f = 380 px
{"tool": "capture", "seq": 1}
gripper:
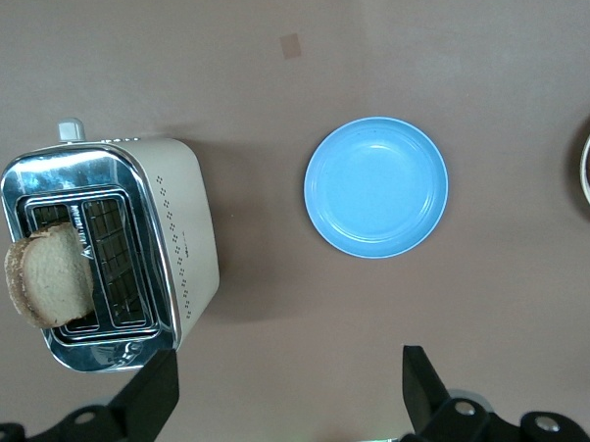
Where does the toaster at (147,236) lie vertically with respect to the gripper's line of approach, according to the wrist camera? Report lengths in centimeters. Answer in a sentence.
The toaster at (147,236) is 1.7 centimeters up.

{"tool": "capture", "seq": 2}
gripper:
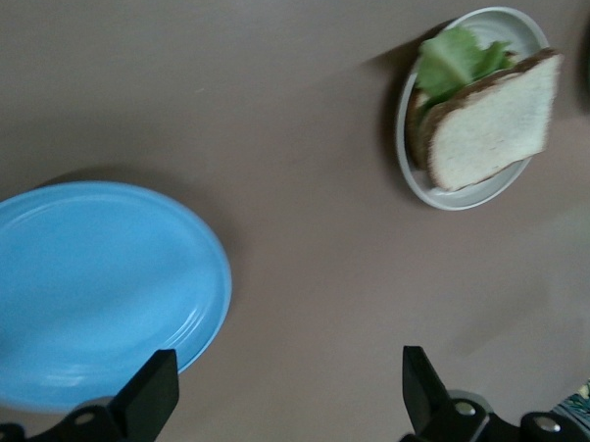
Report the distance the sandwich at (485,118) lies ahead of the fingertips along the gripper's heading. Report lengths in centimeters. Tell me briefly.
Close to 18.6 centimeters.

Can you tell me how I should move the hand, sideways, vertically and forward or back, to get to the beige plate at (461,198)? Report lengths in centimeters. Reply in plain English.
To get to the beige plate at (461,198): 17.0 centimeters to the right, 5.3 centimeters up and 26.3 centimeters forward.

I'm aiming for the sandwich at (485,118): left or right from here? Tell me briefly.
Easy: right.

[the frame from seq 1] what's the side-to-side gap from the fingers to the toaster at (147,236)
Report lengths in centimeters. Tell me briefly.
16.2 centimeters to the left, more or less.

